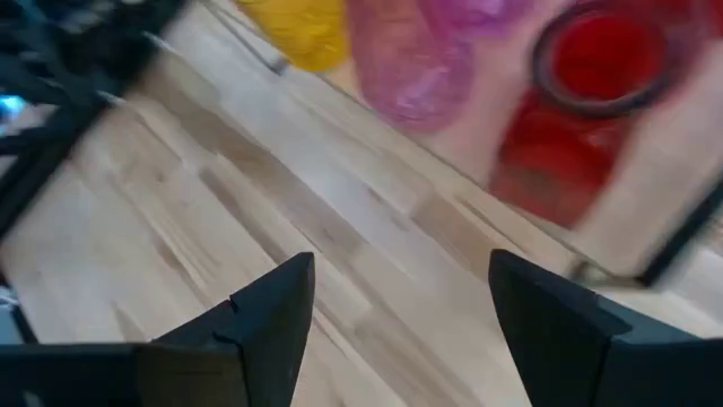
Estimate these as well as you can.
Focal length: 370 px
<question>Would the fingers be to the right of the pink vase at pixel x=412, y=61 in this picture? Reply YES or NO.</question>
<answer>NO</answer>
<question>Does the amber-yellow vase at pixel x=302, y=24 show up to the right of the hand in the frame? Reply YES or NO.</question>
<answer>NO</answer>
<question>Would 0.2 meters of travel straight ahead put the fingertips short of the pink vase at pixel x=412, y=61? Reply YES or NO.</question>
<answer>NO</answer>
